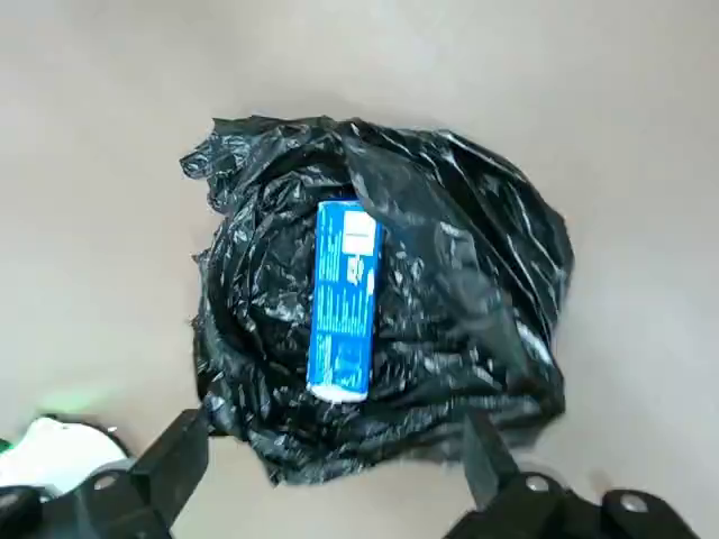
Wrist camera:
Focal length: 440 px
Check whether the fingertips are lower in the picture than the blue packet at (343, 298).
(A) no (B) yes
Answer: B
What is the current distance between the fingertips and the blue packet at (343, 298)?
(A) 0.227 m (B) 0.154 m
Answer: A
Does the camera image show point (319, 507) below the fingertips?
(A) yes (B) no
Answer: A
